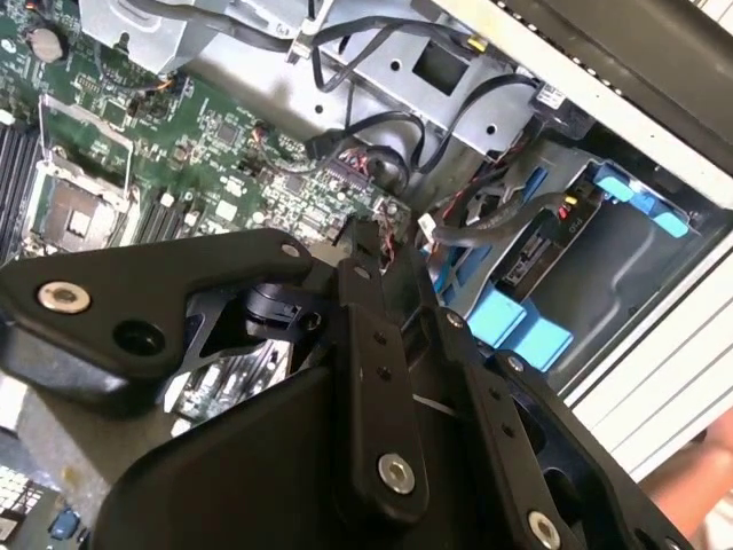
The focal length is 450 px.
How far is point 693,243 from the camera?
0.210 m

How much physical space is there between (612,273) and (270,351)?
0.884 feet

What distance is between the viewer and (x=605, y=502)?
0.082 meters

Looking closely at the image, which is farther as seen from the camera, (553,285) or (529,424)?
(553,285)

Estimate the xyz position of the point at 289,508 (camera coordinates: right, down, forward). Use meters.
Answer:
(-0.010, 0.031, 0.060)

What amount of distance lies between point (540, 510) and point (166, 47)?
25.2 cm

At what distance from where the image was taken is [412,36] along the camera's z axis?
224 mm

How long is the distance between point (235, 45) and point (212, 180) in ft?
0.311

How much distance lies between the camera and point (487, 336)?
0.230m

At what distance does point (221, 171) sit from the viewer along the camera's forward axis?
0.333 m

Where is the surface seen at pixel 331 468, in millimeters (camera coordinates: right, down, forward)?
(-5, 29, 69)

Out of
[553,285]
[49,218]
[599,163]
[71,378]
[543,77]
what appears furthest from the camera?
[49,218]

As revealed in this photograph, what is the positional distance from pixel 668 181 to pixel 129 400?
21.3cm

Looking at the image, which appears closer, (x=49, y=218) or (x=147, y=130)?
(x=147, y=130)

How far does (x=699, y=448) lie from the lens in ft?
1.991

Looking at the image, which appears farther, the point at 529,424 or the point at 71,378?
the point at 529,424

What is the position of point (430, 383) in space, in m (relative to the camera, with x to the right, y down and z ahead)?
(0.015, 0.025, 0.102)

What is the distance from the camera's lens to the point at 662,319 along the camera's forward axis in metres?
0.210

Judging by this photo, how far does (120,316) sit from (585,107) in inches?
6.83

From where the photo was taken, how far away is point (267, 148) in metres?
0.326

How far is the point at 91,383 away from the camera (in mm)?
62

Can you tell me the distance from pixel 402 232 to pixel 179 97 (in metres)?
0.182

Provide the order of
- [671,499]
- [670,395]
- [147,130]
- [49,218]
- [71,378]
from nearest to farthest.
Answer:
[71,378] < [147,130] < [49,218] < [670,395] < [671,499]
